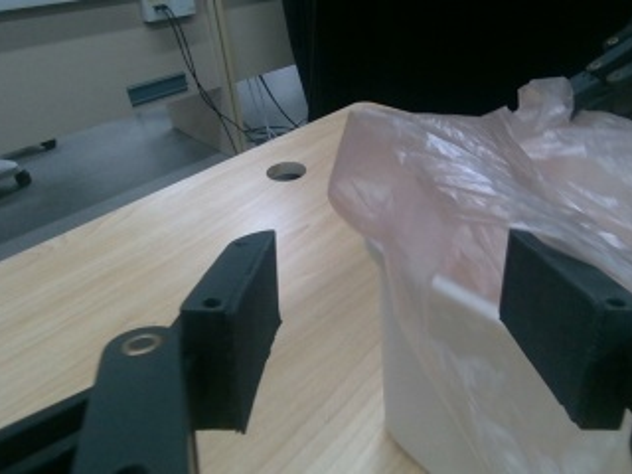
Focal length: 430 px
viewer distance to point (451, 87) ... 43.9 inches.
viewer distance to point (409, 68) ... 46.7 inches.
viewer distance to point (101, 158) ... 74.7 inches.
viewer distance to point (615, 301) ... 2.6 inches.
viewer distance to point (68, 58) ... 51.4 inches.
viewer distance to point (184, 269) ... 15.6 inches.
